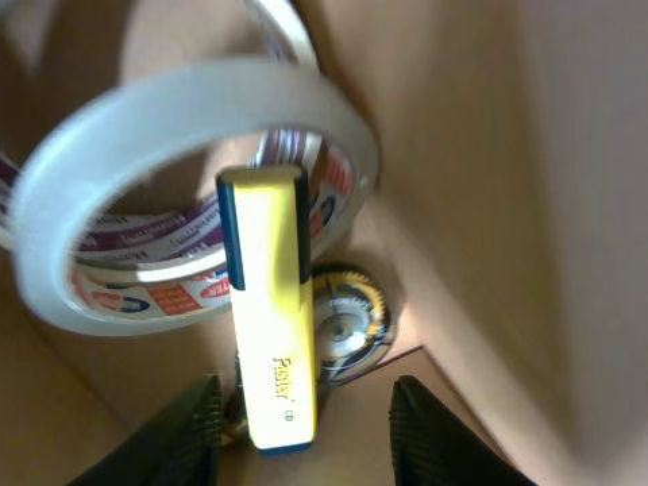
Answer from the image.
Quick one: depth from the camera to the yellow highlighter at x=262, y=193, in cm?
11.3 centimetres
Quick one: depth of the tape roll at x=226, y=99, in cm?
8.3 centimetres
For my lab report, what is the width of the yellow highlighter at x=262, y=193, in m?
0.023 metres
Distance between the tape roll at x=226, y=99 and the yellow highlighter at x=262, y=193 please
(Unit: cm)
3.4 centimetres
